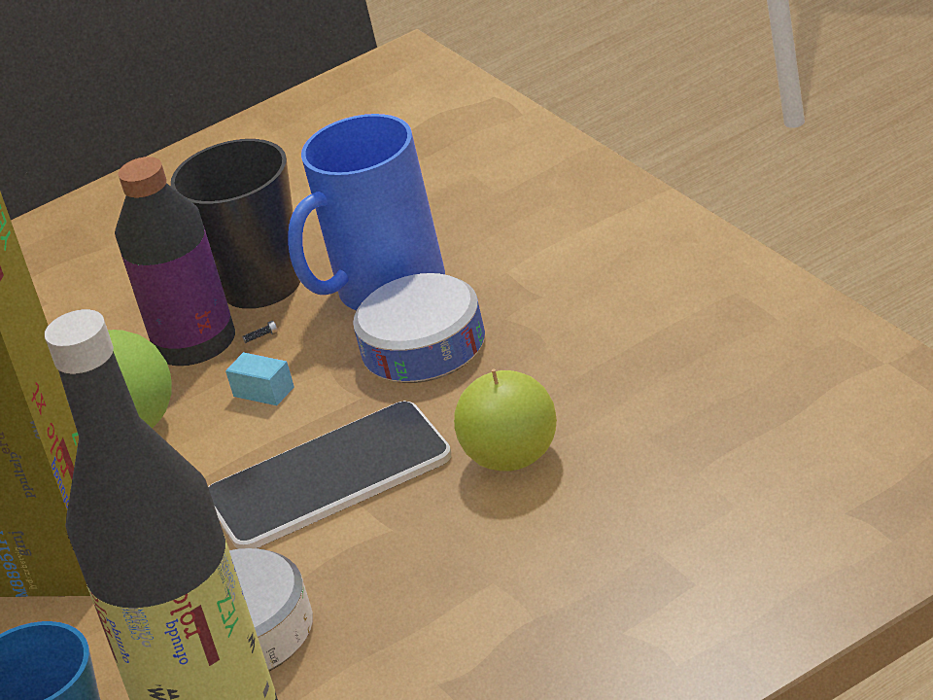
Prompt: Is the can seen at (419, 328)'s width under 0.2 m?
[A] Yes [B] No
Response: A

Prompt: If I'm looking through this camera, how far away is the can seen at (419, 328)?
[A] 1.6 m [B] 3.5 m [C] 2.4 m [D] 5.2 m
Response: A

Prompt: camera to the block seen at (259, 378) distance pls
[A] 1.0 m [B] 1.6 m
Response: B

